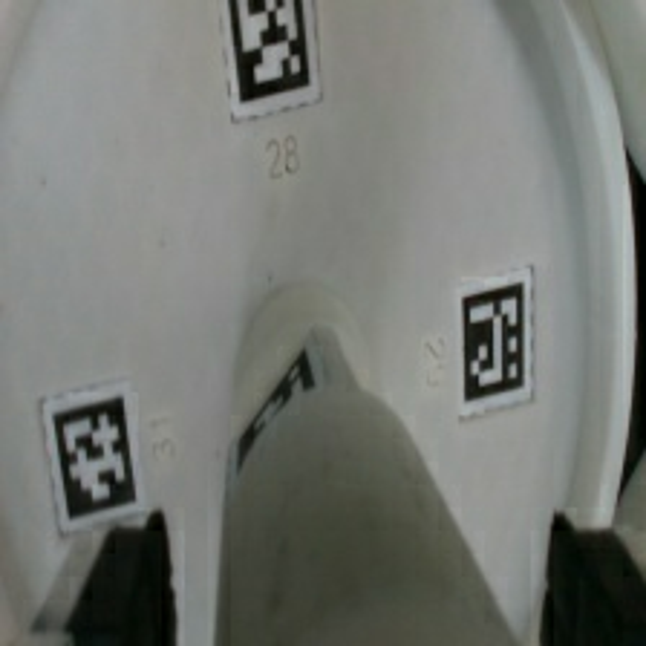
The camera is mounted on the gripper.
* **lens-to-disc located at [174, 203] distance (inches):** 5.0
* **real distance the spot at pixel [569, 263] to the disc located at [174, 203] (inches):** 4.7
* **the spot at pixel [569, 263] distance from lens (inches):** 5.6
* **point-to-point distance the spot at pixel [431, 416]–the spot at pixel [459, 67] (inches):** 2.3
